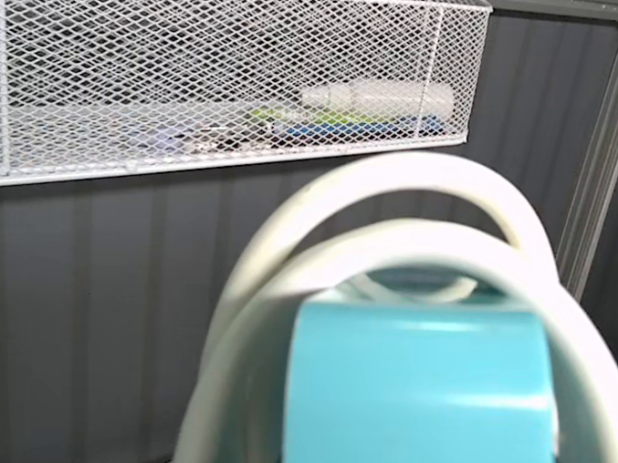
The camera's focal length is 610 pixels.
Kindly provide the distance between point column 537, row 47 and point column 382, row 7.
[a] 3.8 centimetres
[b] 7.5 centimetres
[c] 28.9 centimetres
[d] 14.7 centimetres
[c]
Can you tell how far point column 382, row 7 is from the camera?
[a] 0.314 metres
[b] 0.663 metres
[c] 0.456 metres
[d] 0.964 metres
[c]
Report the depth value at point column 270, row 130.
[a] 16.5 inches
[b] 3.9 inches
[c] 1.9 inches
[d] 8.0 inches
[a]
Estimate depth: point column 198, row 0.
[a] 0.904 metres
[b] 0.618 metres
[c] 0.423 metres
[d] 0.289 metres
[c]
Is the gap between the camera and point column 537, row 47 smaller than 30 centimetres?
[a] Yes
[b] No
[b]
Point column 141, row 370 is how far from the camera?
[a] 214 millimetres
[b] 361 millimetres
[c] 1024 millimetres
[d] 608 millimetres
[d]
